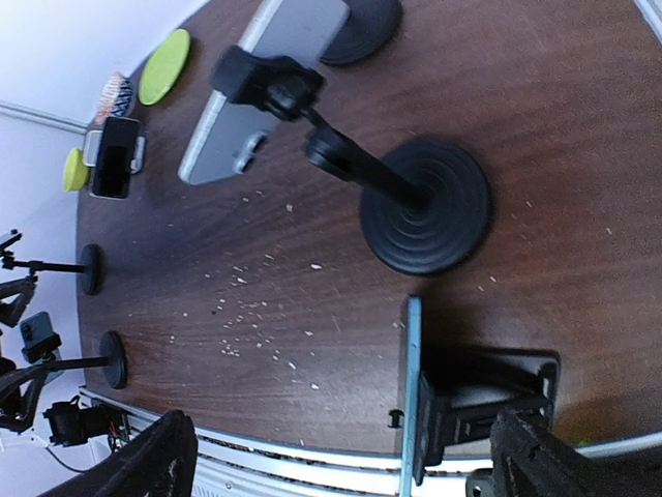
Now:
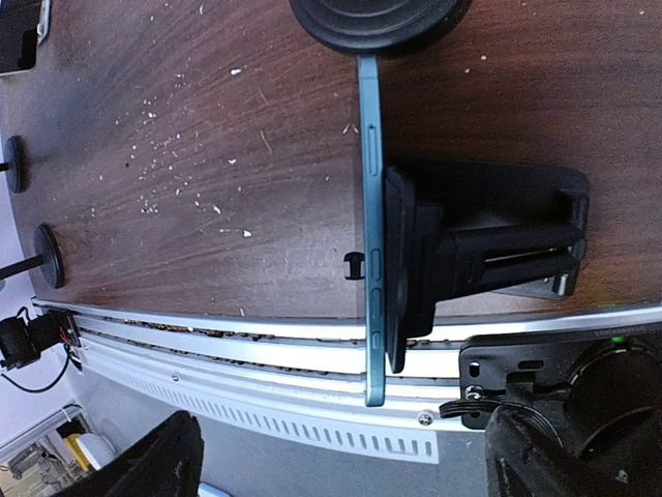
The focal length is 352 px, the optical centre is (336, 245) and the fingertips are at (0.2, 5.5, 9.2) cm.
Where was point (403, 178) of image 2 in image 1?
[430, 385]
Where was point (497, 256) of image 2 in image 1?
[486, 419]
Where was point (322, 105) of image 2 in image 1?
[380, 304]
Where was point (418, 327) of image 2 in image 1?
[434, 461]
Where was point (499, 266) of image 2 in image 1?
[485, 426]
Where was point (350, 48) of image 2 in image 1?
[402, 269]
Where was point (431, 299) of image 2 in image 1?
[441, 445]
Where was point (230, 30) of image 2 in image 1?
[312, 232]
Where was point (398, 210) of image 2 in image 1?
[425, 399]
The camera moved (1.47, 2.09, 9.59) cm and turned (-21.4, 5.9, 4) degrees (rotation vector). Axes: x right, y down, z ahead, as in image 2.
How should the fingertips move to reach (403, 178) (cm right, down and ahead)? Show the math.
Same point in image 1: (430, 385)
Lens distortion: too large to triangulate
Estimated depth: about 10.0 cm
Right of the camera = (x - centre x) * depth / focal length = (403 - 336) * 10.0 / 352 = 1.9 cm
Down from the camera = (y - centre y) * depth / focal length = (178 - 245) * 10.0 / 352 = -1.9 cm
Offset = (right, down, depth) - fingertips = (1.9, -1.9, 10.0) - (0.2, 5.5, 9.2) = (1.7, -7.4, 0.8) cm
Between the fingers? no
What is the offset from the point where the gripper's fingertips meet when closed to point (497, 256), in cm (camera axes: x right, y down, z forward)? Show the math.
Same point in image 1: (486, 419)
Lens distortion: too large to triangulate
Estimated depth: about 12.5 cm
Right of the camera: about 6.2 cm
Down from the camera: about 0.4 cm
Offset = (right, down, depth) - fingertips = (6.2, 0.4, 12.5) - (0.2, 5.5, 9.2) = (6.0, -5.1, 3.3) cm
Between the fingers? no
